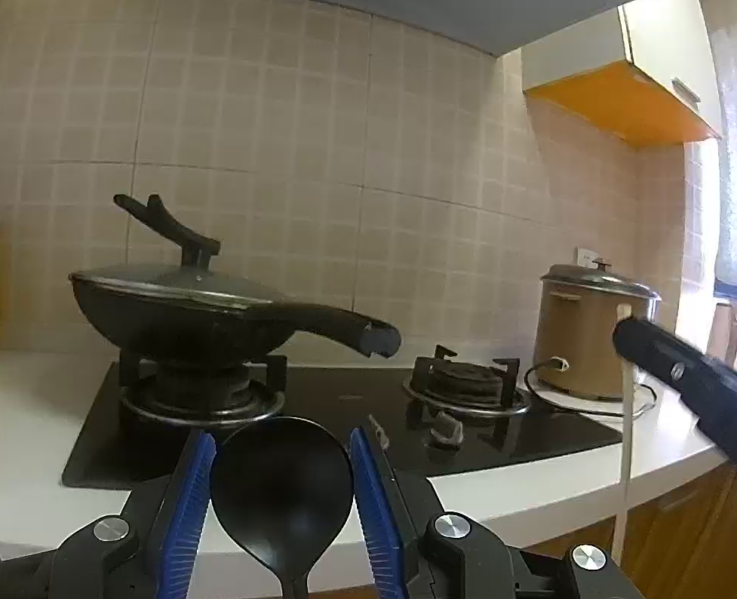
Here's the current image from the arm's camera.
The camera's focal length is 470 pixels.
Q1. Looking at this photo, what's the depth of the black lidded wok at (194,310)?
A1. 429mm.

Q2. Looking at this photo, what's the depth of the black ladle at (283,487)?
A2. 110mm.

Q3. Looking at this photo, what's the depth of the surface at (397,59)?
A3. 927mm.

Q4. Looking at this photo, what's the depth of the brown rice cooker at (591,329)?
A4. 827mm.

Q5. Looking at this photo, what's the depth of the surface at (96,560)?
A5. 60mm.

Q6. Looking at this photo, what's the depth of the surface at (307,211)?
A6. 884mm.

